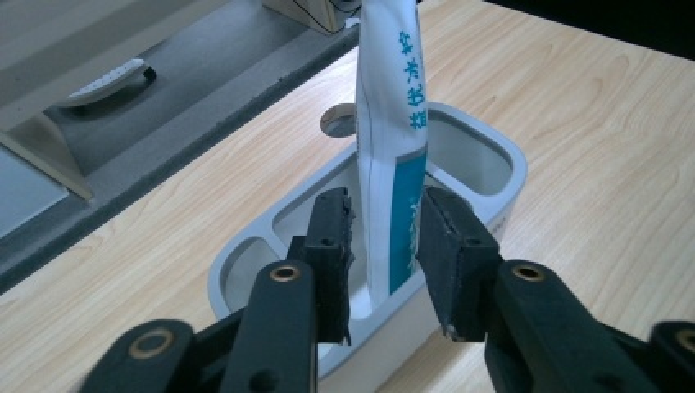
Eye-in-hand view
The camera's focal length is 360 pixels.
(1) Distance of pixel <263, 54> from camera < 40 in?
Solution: no
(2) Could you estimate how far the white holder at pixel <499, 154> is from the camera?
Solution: 6.9 in
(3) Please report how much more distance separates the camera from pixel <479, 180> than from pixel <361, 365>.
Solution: 2.0 in
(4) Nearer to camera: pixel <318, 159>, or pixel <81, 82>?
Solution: pixel <318, 159>
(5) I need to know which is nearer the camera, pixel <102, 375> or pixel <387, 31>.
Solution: pixel <102, 375>
